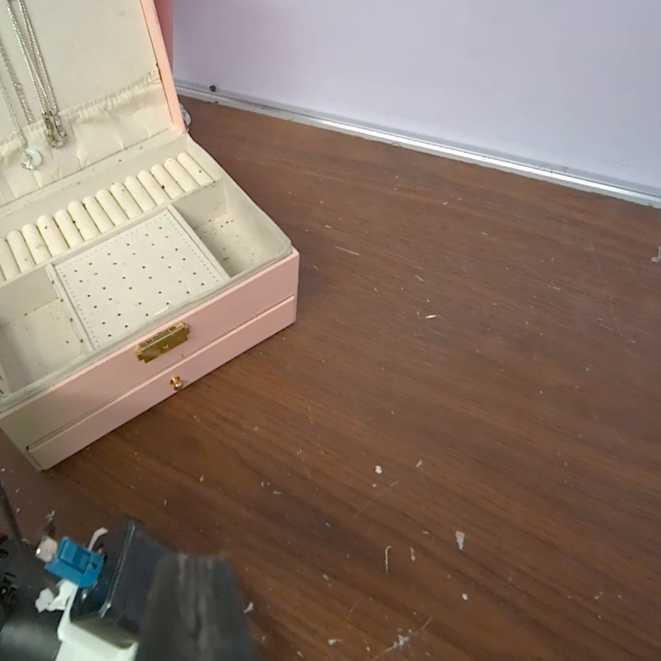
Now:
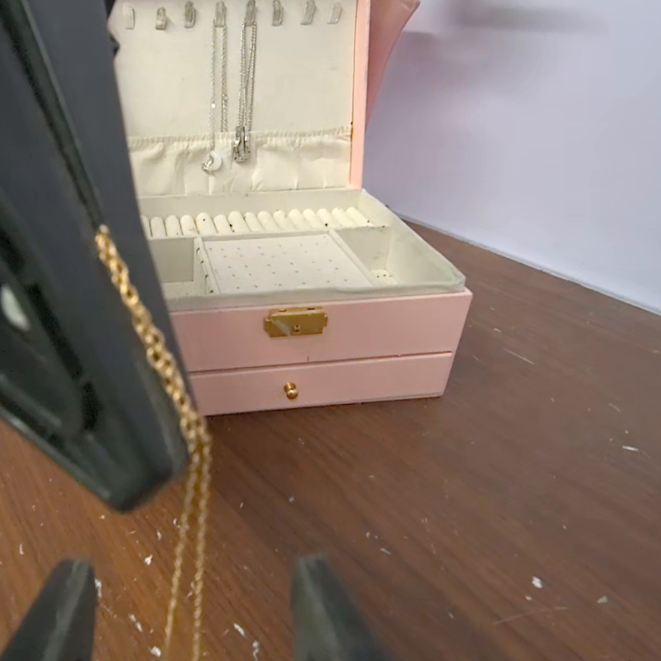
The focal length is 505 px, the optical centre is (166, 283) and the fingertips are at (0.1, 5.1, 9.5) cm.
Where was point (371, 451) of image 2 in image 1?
[251, 403]
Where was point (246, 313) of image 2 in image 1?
[119, 356]
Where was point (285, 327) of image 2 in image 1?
[155, 352]
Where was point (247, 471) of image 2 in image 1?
[161, 467]
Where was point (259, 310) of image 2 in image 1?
[129, 348]
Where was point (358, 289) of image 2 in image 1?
[207, 291]
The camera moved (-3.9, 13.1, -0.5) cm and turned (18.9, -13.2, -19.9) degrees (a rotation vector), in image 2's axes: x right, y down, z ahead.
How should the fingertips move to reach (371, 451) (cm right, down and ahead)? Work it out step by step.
Match in image 1: (251, 403)
Lens distortion: small
Corrected for the turn = (251, 403) rotated by (-18.9, 13.2, 19.9) degrees = (310, 666)
Shift in y = 666 − 451 = 215 px
Pixels from centre = 666 − 283 = 383 px
Depth = (focal length × move down − pixels from centre × move ahead) / shift = (505 × 13.1 − 383 × (-0.5)) / 215 = (6615.5 − (-191.5)) / 215 = 6807 / 215 = 31.7 cm
Right of the camera ≈ 12.8 cm
Down from the camera ≈ 9.8 cm
From the fingertips = (right, down, depth) − fingertips = (12.8, 9.8, 31.7) − (0.1, 5.1, 9.5) = (12.7, 4.7, 22.2) cm
Between the fingers? no
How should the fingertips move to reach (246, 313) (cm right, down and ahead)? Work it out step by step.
Match in image 1: (119, 356)
Lens distortion: small
Corrected for the turn = (119, 356) rotated by (-18.9, 13.2, 19.9) degrees = (180, 536)
Shift in y = 536 − 313 = 223 px
Pixels from centre = 536 − 283 = 253 px
Depth = (focal length × move down − pixels from centre × move ahead) / shift = (505 × 13.1 − 253 × (-0.5)) / 223 = (6615.5 − (-126.5)) / 223 = 6742 / 223 = 30.2 cm
Right of the camera = (x − centre x) × depth / focal length = (246 − 166) × 30.2 / 505 = 4.8 cm
Down from the camera = (y − centre y) × depth / focal length = (313 − 283) × 30.2 / 505 = 1.8 cm
From the fingertips = (right, down, depth) − fingertips = (4.8, 1.8, 30.2) − (0.1, 5.1, 9.5) = (4.7, -3.3, 20.7) cm
Between the fingers? no
